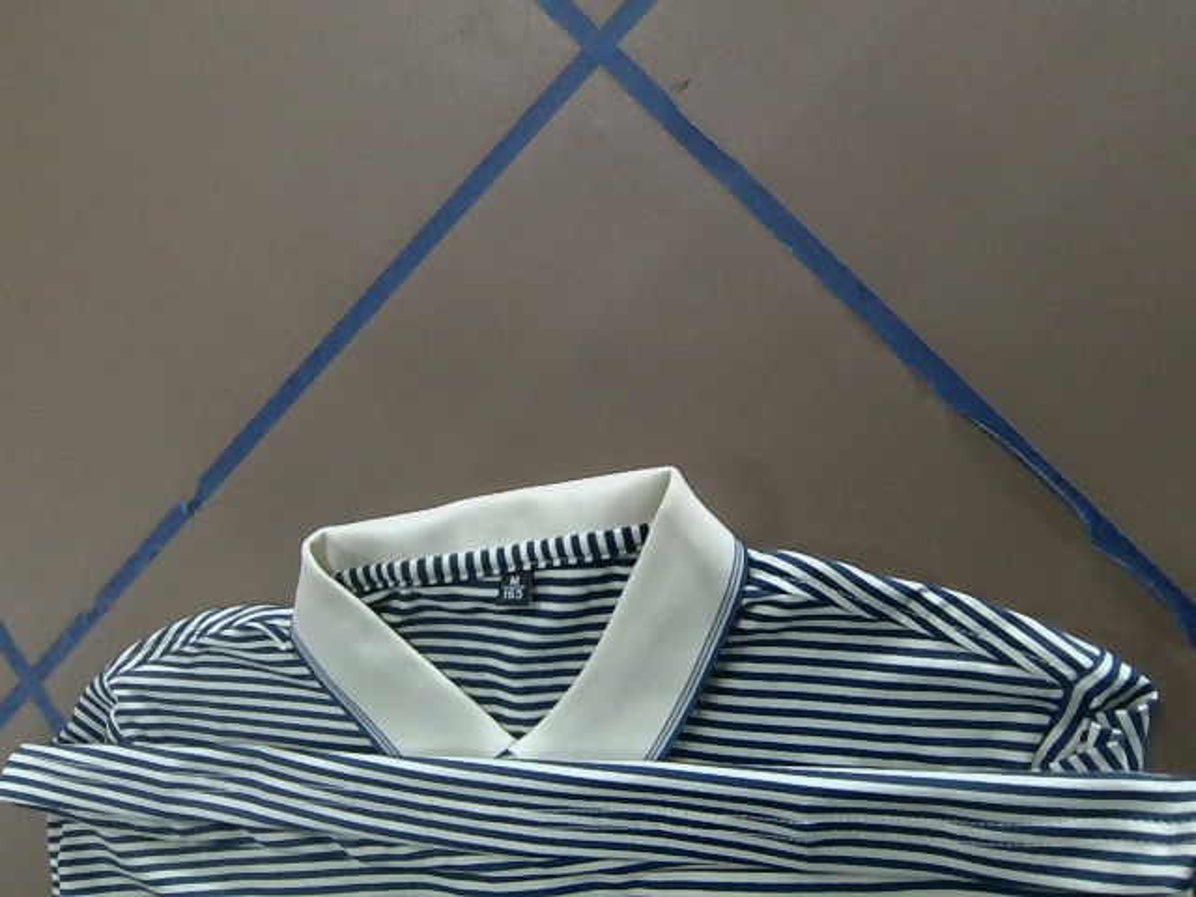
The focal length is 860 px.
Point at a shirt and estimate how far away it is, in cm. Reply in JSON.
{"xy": [546, 690], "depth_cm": 33.7}
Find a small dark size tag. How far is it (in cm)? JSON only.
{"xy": [512, 583], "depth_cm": 33.4}
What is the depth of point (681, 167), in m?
0.331
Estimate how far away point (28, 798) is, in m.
0.373
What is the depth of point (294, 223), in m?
0.383
